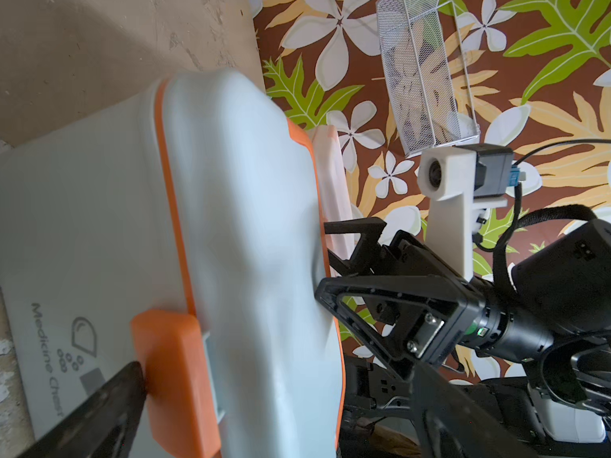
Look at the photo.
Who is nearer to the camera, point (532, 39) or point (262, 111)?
Point (262, 111), it seems.
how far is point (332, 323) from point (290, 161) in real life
They're about 118 mm apart.
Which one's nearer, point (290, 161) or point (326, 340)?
Point (290, 161) is nearer.
